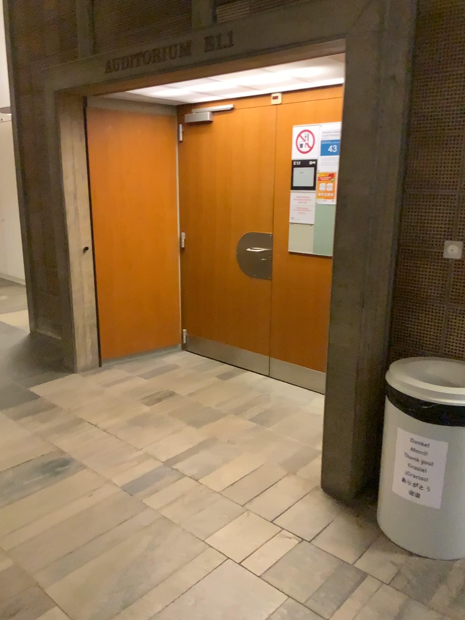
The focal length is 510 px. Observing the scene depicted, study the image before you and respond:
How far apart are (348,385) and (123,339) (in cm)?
248

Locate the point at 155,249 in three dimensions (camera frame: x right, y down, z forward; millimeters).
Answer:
(-650, -457, 4371)

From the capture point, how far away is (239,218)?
401 cm

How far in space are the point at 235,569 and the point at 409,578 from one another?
680 millimetres

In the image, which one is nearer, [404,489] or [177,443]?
[404,489]

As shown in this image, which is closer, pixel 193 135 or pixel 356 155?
pixel 356 155

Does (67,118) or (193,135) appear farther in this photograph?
(193,135)

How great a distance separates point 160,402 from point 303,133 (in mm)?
2085

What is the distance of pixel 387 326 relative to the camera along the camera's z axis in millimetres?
2617

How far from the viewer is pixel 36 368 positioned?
13.7 feet

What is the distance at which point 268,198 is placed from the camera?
3787 millimetres

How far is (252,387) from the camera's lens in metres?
3.90

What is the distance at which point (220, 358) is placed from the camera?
440 cm

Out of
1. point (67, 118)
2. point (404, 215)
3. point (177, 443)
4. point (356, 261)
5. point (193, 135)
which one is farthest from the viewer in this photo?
point (193, 135)

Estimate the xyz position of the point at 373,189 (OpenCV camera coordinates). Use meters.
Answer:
(0.63, -0.51, 2.29)

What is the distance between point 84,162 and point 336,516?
2.97m

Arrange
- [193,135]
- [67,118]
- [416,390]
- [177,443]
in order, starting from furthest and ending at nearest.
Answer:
[193,135] > [67,118] > [177,443] > [416,390]

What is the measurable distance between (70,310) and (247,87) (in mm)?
2098

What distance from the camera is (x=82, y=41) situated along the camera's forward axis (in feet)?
12.5

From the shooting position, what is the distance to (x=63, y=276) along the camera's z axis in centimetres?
396

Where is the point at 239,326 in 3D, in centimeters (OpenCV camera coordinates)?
(7, 19, 422)

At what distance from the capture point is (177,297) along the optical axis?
4641mm

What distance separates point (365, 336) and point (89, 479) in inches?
61.5
